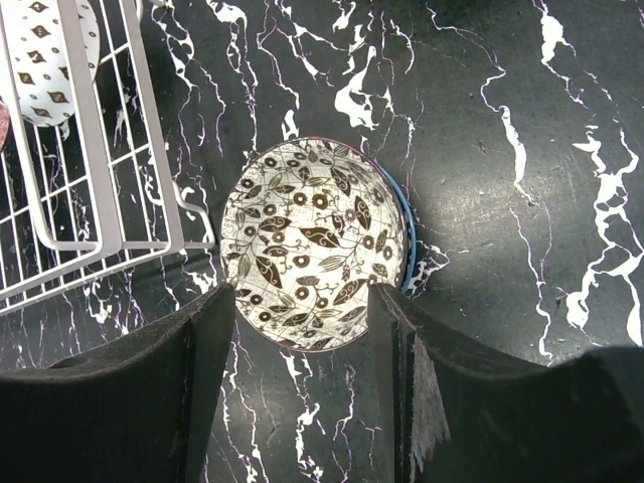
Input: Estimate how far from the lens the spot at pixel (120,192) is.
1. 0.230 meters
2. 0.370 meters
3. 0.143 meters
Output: 2. 0.370 meters
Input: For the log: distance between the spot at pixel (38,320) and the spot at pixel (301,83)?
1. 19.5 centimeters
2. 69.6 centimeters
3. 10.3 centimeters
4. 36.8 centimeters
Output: 4. 36.8 centimeters
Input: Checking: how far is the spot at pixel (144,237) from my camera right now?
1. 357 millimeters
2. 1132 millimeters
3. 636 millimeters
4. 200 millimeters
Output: 1. 357 millimeters
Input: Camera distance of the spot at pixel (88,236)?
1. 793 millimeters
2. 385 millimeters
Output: 2. 385 millimeters
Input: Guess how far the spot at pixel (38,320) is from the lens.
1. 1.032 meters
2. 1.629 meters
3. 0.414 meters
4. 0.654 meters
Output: 3. 0.414 meters
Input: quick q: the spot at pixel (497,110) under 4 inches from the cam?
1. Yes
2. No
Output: 2. No
